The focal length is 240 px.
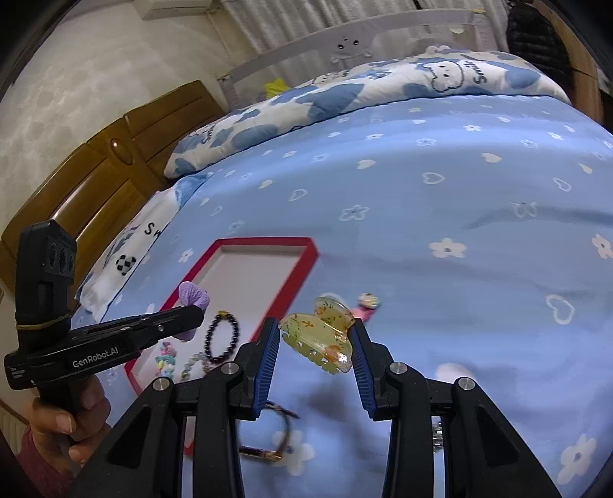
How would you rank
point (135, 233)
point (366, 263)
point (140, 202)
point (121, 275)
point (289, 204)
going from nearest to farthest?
point (366, 263) < point (289, 204) < point (121, 275) < point (135, 233) < point (140, 202)

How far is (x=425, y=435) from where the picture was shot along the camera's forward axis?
0.139 ft

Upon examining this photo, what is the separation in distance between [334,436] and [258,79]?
5.962 feet

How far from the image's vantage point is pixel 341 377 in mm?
183

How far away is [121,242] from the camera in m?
0.730

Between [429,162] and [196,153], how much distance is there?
1075mm

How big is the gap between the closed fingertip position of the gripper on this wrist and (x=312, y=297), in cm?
13.0

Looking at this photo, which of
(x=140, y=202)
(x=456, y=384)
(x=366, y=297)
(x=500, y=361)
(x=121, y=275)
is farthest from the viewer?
(x=140, y=202)

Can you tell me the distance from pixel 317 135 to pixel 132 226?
0.827 meters

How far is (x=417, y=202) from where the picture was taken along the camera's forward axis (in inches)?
11.53

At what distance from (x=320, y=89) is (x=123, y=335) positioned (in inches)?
40.86

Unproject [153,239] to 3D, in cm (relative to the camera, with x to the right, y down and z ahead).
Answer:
(-52.0, -7.8, 65.5)

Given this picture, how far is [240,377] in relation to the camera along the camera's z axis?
0.072 meters

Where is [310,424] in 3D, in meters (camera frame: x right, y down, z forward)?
(-0.001, 0.132, 0.161)

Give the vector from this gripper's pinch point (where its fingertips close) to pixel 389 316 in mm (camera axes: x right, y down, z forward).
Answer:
(71, 13, 78)

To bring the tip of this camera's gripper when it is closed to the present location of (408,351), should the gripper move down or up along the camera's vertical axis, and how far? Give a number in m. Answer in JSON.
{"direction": "down", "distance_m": 0.038}

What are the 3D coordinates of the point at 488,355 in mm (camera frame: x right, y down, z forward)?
(143, 75, 139)

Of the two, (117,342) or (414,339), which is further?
(414,339)

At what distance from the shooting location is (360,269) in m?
0.260

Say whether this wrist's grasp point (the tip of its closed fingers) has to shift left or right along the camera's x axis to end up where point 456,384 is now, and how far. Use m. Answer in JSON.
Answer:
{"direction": "right", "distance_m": 0.048}

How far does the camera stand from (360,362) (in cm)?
8.5

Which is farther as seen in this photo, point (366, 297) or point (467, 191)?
point (467, 191)

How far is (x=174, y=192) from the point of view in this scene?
2.486 ft

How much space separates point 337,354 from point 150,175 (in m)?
1.316

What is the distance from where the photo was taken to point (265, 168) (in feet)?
2.030

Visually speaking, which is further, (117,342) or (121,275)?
(121,275)

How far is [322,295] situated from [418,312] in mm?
105
